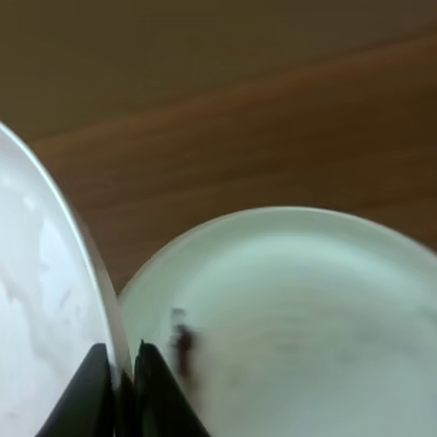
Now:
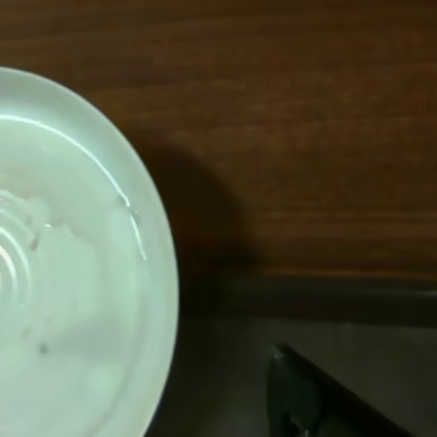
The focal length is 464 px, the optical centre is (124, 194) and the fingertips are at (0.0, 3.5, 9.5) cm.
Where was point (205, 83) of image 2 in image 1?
out of view
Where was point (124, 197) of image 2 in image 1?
[426, 305]
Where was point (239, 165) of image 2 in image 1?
out of view
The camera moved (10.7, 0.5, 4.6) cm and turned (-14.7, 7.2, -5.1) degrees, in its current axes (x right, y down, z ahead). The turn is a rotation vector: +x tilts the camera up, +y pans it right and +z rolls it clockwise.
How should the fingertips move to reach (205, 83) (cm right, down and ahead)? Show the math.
In image 1: out of view, so can't triangulate
Estimated depth ~ 22.9 cm
Right of the camera = (x - centre x) * depth / focal length = (205 - 124) * 22.9 / 464 = 4.0 cm
Down from the camera = (y - centre y) * depth / focal length = (83 - 194) * 22.9 / 464 = -5.5 cm
Offset = (right, down, depth) - fingertips = (4.0, -5.5, 22.9) - (0.0, 3.5, 9.5) = (4.0, -9.0, 13.4) cm
Would closing now pinch that exact spot? no
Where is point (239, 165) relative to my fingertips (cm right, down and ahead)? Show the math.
In image 1: out of view, so can't triangulate
Estimated depth ~ 20.9 cm
Right of the camera = (x - centre x) * depth / focal length = (239 - 124) * 20.9 / 464 = 5.2 cm
Down from the camera = (y - centre y) * depth / focal length = (165 - 194) * 20.9 / 464 = -1.3 cm
Offset = (right, down, depth) - fingertips = (5.2, -1.3, 20.9) - (0.0, 3.5, 9.5) = (5.2, -4.8, 11.4) cm
Would closing now pinch that exact spot? no
